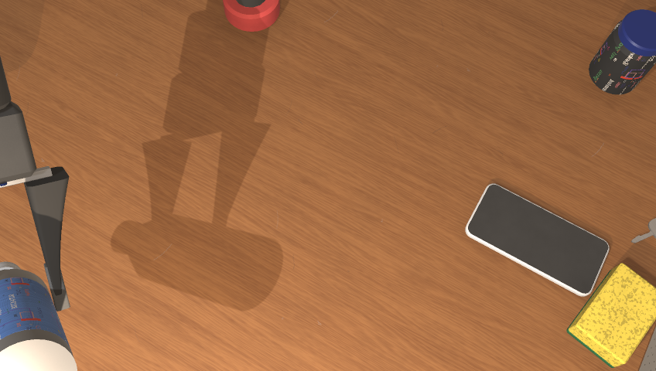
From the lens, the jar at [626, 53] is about eighty-three centimetres away.
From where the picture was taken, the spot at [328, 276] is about seventy-nine centimetres away.
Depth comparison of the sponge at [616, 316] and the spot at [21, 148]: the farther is the sponge at [616, 316].
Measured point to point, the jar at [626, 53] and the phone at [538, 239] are twenty-five centimetres apart.
